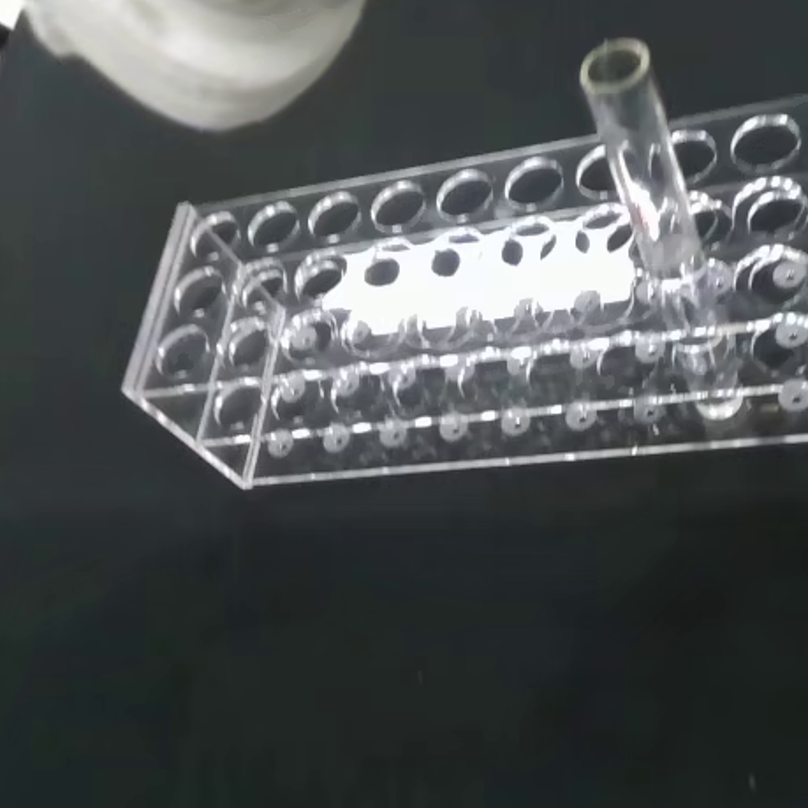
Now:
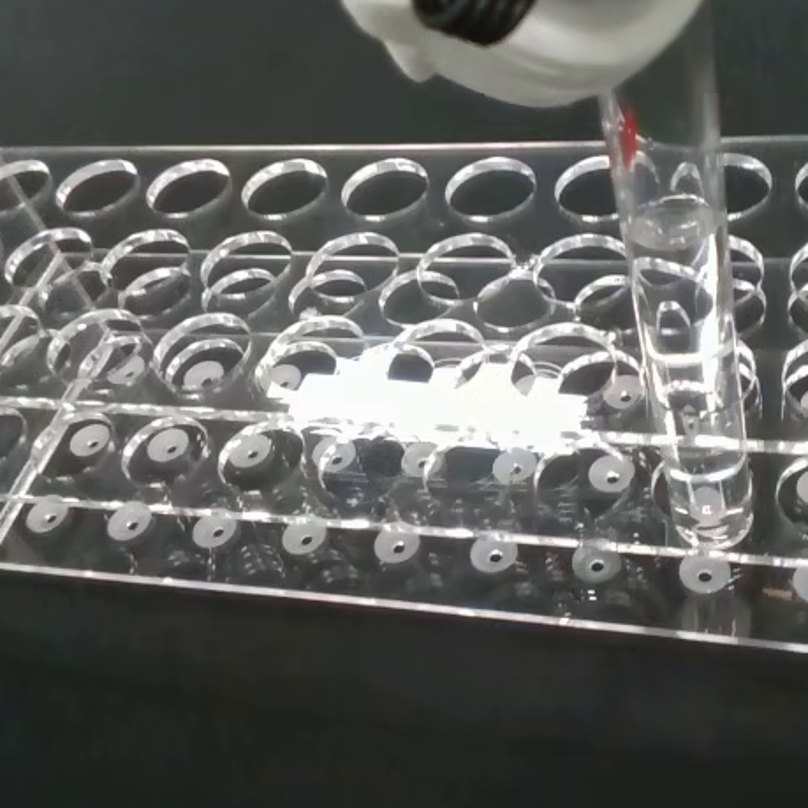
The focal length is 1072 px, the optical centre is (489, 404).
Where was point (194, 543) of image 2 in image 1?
[381, 445]
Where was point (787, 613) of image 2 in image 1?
[778, 419]
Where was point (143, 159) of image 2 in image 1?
[296, 200]
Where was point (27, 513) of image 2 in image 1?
[266, 447]
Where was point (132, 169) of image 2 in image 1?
[292, 209]
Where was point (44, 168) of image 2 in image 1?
[231, 217]
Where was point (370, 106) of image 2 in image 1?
[421, 91]
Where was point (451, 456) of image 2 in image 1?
[540, 360]
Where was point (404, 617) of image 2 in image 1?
[529, 468]
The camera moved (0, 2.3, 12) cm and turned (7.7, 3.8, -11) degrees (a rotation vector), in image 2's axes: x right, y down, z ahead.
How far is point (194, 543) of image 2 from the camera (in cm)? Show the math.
Match in image 1: (381, 445)
Lens distortion: small
With the camera's turn undone = (381, 445) rotated by (-7.7, -3.8, 11) degrees = (287, 562)
Disparity in x = 287 − 194 = 93 px
Pixels from centre = 287 − 489 = -202 px
Depth = (focal length × move right − pixels from centre × move ahead) / disparity = (1072 × 0 − (-202) × 12) / 93 = (0 − (-2424)) / 93 = 2424 / 93 = 26.1 cm
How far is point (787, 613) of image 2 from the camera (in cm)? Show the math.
Match in image 1: (778, 419)
Lens distortion: small
With the camera's turn undone = (778, 419) rotated by (-7.7, -3.8, 11) degrees = (685, 610)
Disparity in x = 685 − 787 = -102 px
Pixels from centre = 685 − 489 = 196 px
Depth = (focal length × move right − pixels from centre × move ahead) / disparity = (1072 × 0 − 196 × 12) / (-102) = (0 − 2352) / (-102) = -2352 / (-102) = 23.1 cm
